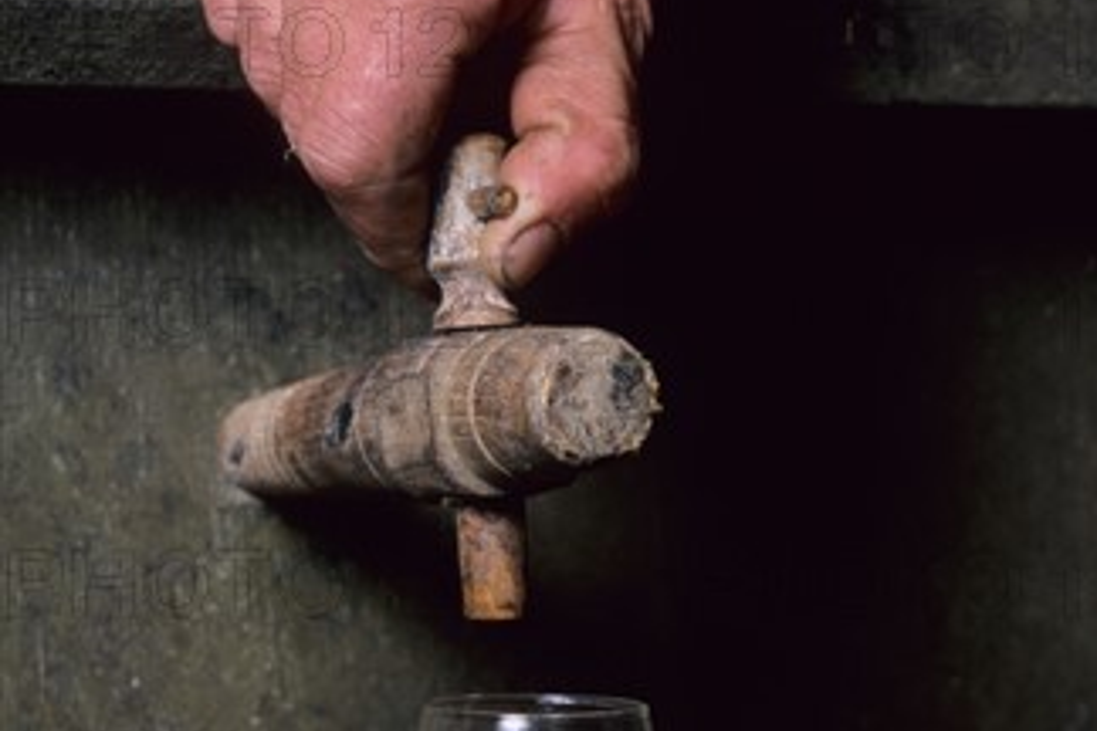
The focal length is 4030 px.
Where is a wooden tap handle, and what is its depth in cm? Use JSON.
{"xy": [472, 309], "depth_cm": 82.4}
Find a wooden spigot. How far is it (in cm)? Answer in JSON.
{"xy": [458, 404], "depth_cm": 80.2}
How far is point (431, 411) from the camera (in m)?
0.811
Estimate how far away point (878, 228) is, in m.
1.036
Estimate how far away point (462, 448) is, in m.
0.806
